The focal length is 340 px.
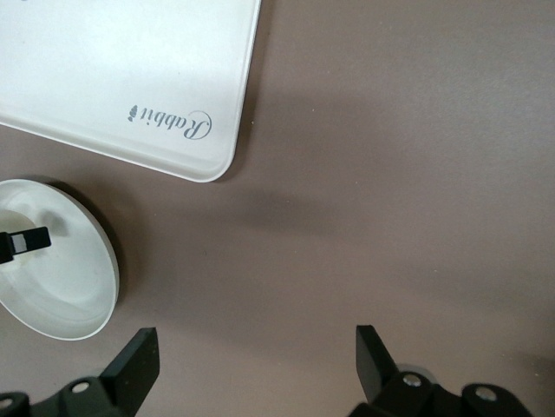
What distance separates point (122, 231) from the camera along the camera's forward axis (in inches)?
14.44

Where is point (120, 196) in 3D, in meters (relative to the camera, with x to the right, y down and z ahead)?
(-0.169, -0.014, 0.354)

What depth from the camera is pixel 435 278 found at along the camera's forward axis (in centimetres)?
29.1

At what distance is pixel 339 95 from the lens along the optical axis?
27.0 cm

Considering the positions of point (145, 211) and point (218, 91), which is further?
point (145, 211)

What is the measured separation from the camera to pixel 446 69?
24.6 centimetres

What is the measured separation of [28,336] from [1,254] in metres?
0.213

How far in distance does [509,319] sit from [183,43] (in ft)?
1.204

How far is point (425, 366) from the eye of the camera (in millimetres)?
316

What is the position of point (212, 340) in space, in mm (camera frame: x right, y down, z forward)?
(-75, 147, 376)

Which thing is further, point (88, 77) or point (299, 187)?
point (88, 77)

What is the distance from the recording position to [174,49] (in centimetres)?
29.2

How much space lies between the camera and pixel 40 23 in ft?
1.052

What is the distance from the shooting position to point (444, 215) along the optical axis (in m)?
0.274

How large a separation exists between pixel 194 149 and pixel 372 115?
161mm

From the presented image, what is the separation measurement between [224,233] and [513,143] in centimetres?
25.5

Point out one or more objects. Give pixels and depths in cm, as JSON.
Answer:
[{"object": "plate", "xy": [61, 287], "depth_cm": 41.1}]

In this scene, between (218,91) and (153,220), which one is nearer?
(218,91)
